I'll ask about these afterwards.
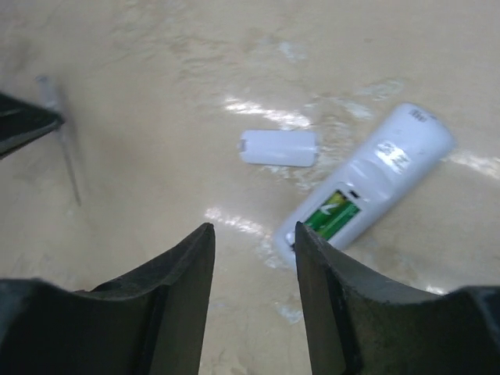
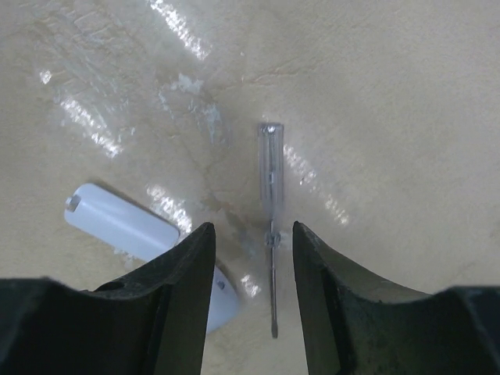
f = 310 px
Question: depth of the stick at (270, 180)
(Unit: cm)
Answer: Estimated at 17.7 cm.

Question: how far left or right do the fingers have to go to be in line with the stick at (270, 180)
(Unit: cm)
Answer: About 1.0 cm right, I think.

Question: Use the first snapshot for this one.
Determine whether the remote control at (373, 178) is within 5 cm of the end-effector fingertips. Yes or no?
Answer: no

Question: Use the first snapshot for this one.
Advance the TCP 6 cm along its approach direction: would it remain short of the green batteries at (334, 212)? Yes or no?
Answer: no

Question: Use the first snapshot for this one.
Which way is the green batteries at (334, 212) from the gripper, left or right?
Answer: My answer: right.

